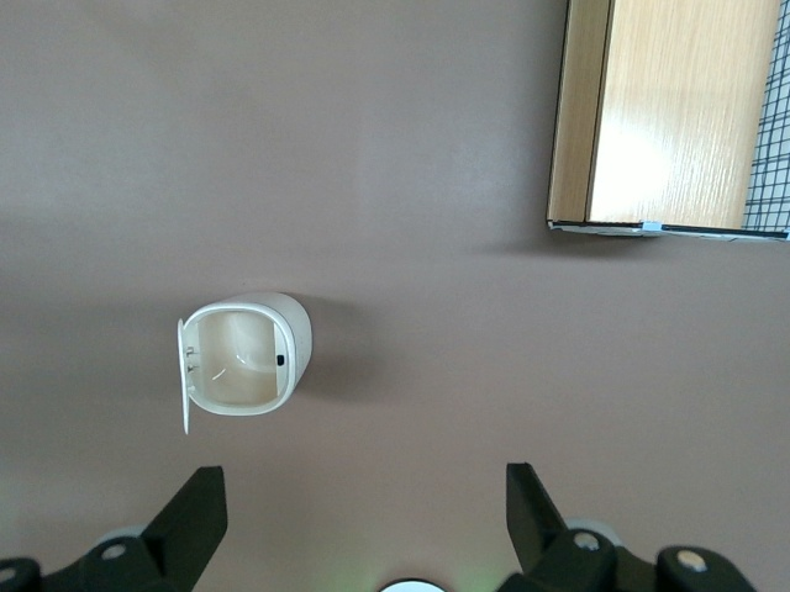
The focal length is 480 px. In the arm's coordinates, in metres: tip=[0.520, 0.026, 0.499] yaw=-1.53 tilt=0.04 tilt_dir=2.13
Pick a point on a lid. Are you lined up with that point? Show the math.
Lid: pixel (187, 376)
Going straight down, the gripper lands at: (408, 281)
Error right in the picture ≈ -0.248 m
Error up in the picture ≈ -0.089 m
Picture right, in the arm's axes = (cos(yaw), sin(yaw)) = (cos(-1.53), sin(-1.53)) = (0.041, -0.999)
Picture up, in the arm's axes = (-sin(yaw), cos(yaw)) = (0.999, 0.041)
Move = error right × picture right + error up × picture up = -0.248 × (0.041, -0.999) + (-0.089) × (0.999, 0.041) = (-0.099, 0.244) m
New position = tip + move = (0.520, 0.026) + (-0.099, 0.244) = (0.421, 0.270) m
Distance to move = √((-0.099)² + 0.244²) = 0.263 m
Lined up (within 0.02 m)? 0.263 ≥ 0.02, so no
